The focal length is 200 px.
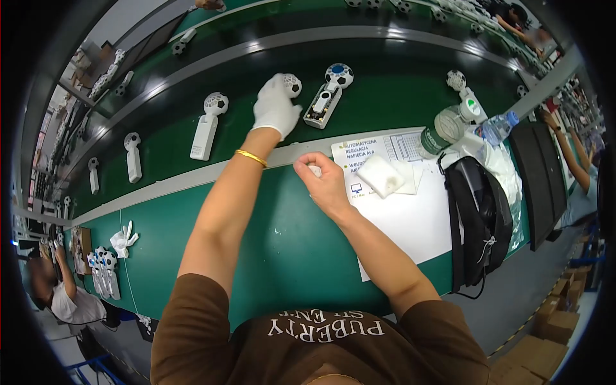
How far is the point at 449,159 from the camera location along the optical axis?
37.6cm

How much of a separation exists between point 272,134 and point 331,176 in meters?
0.12

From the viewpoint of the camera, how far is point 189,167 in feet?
1.29

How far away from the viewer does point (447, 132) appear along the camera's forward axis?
0.979 ft

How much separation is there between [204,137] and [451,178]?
55.6 cm

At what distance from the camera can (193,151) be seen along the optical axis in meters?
0.38

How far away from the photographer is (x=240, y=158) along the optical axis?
0.928 feet

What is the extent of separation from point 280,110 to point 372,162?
198 millimetres

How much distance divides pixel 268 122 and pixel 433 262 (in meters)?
0.43

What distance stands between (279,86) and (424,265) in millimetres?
479

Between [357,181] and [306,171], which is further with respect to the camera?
[357,181]

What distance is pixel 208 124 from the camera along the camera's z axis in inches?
15.16

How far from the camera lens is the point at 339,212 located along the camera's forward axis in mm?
313

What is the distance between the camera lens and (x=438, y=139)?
30.1cm

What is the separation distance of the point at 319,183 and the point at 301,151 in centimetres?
11.2

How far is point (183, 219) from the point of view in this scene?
1.292 ft

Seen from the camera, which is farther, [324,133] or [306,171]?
[324,133]

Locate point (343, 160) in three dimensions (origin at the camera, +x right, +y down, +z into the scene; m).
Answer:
(0.058, -0.068, 0.386)

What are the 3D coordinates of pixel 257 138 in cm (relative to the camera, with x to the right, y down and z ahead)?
(-9.2, -9.1, 30.2)

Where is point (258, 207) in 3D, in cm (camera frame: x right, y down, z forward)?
(-11.1, 2.7, 38.2)
